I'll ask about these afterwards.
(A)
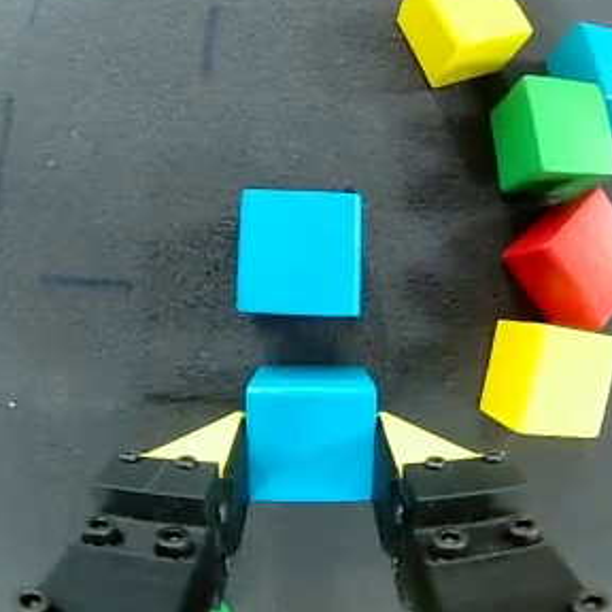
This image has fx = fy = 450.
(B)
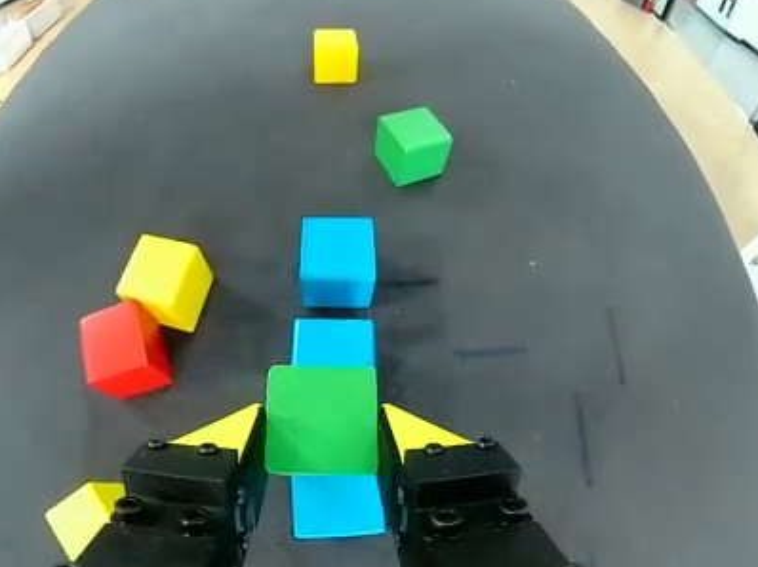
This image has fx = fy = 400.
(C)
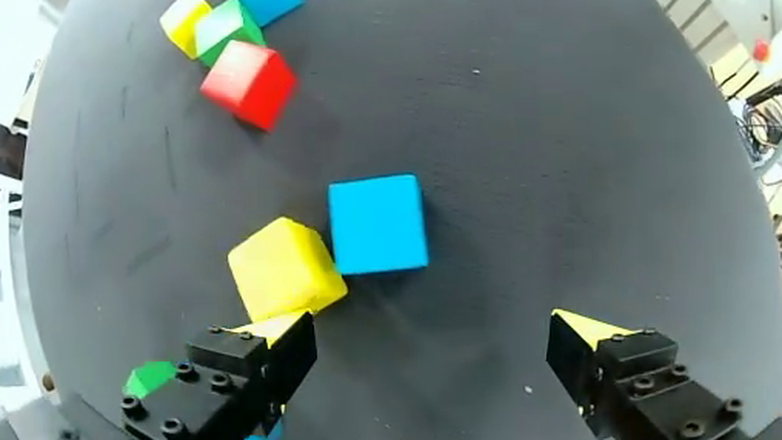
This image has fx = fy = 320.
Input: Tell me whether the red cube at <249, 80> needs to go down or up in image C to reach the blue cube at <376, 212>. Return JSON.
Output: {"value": "down"}
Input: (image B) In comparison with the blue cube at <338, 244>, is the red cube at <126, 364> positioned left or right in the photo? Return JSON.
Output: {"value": "left"}
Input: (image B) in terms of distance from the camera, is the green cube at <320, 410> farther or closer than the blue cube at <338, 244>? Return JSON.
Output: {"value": "closer"}
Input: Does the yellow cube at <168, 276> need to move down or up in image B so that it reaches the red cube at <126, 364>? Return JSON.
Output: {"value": "down"}
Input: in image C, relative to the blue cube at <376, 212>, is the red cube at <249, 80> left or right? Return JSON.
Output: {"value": "left"}
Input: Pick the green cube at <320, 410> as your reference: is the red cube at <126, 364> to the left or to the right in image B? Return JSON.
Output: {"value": "left"}
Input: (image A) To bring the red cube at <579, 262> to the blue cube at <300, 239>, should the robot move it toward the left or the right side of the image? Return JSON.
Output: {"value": "left"}
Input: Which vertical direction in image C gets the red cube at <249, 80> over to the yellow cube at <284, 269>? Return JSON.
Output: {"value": "down"}
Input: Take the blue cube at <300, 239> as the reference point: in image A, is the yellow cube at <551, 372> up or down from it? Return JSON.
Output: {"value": "down"}
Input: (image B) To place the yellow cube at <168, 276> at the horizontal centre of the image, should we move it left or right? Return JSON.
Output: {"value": "right"}
